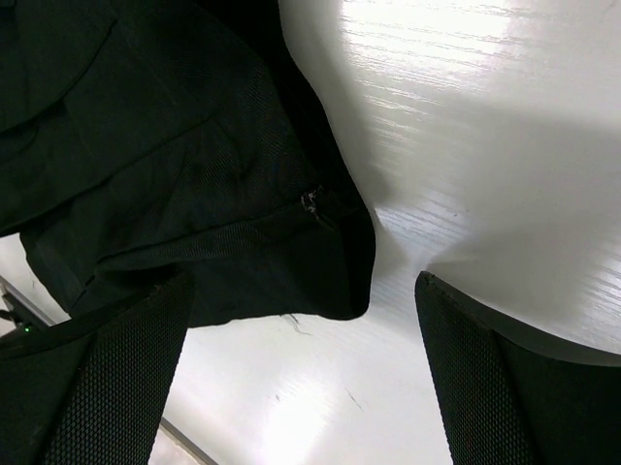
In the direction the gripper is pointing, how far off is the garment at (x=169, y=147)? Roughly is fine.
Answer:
6 centimeters
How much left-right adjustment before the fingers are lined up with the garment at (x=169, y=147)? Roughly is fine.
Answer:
6 centimeters to the left
